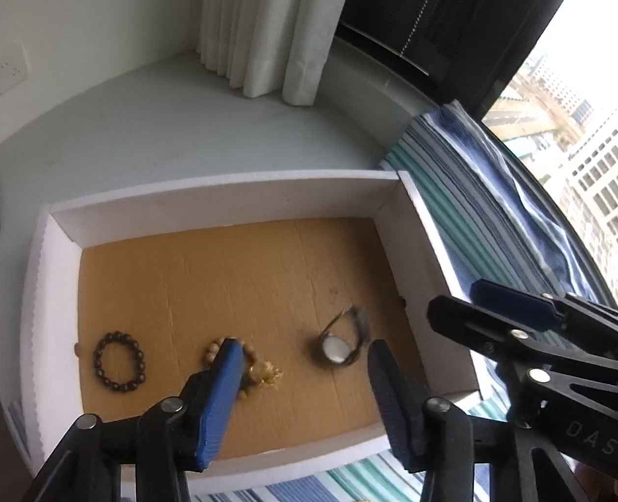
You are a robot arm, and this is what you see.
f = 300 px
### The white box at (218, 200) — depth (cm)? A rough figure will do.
The depth is 35 centimetres.

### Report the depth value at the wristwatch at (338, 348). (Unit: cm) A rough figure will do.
Its depth is about 35 centimetres.

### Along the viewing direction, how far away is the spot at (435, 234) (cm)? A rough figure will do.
Around 35 centimetres.

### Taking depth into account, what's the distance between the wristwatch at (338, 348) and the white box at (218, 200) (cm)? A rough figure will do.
It comes to 23 centimetres.

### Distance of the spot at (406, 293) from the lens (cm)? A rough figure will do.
I'd estimate 40 centimetres.

